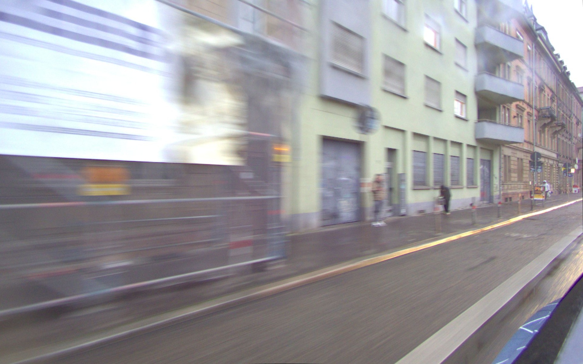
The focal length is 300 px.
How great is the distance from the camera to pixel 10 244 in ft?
15.2

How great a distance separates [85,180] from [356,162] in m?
8.18

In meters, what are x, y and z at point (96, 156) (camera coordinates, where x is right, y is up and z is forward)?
(-2.16, 0.24, 3.40)

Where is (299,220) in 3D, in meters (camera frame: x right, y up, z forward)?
(0.35, -1.17, 8.62)

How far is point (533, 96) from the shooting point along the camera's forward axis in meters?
27.5

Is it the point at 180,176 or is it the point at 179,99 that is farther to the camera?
the point at 180,176

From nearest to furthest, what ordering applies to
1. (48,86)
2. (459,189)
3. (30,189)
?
(48,86), (30,189), (459,189)

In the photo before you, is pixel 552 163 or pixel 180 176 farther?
pixel 552 163

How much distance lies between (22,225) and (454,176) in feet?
57.0

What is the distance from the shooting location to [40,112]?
121 inches

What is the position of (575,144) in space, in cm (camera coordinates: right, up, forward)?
(4253, 490, 4456)

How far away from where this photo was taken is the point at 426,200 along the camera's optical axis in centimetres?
1366

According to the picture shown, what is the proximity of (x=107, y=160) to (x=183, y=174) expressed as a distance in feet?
9.80

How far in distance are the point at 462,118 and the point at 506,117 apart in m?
8.96

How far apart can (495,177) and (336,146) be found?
16015mm

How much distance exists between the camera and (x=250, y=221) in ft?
25.9

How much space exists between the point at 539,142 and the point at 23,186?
36.6m

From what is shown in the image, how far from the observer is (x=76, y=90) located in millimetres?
3236

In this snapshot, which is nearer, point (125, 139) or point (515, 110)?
point (125, 139)

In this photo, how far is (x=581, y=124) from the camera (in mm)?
49265

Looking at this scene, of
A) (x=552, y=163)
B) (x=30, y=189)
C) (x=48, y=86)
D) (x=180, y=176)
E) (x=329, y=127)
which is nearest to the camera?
(x=48, y=86)

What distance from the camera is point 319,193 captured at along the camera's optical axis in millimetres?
9167

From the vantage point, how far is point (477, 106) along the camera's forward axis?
1991cm
